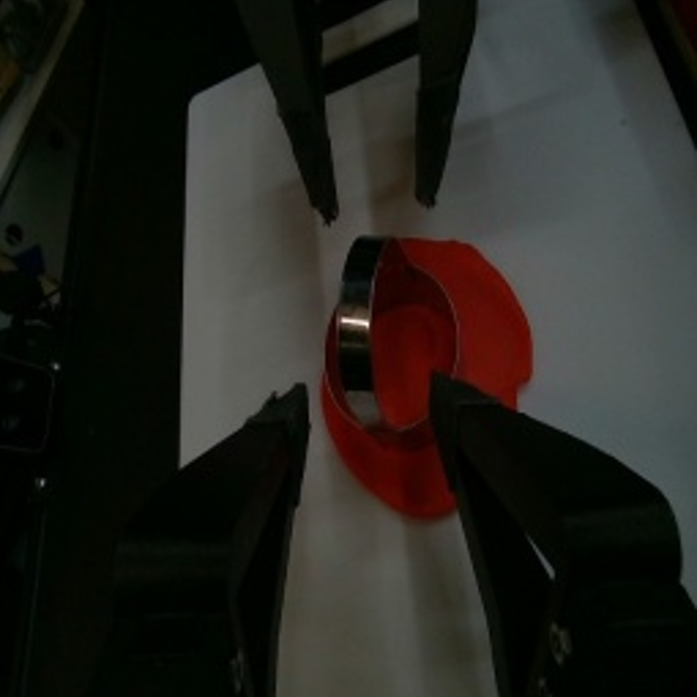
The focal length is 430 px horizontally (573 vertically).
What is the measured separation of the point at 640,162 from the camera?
0.20 meters

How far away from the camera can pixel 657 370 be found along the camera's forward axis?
0.584 feet

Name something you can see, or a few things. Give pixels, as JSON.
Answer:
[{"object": "cutter", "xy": [362, 321]}]

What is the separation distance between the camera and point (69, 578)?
241mm

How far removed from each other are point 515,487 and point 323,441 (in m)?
0.14

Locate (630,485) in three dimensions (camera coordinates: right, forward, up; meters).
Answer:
(0.050, 0.076, -0.018)

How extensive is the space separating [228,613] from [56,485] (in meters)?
0.25

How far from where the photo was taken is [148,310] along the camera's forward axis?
279 mm

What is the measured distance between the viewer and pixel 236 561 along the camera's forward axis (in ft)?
0.24

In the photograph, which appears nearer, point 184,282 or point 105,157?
point 184,282

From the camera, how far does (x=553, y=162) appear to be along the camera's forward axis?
0.22 metres

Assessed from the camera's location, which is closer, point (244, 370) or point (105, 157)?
point (244, 370)

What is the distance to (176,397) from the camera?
0.25m

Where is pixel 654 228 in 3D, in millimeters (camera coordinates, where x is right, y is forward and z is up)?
(139, 194, 41)

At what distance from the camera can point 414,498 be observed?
0.623 ft

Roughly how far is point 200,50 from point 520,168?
0.26m

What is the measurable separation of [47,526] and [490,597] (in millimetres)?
268

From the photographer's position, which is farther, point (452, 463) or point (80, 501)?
point (80, 501)
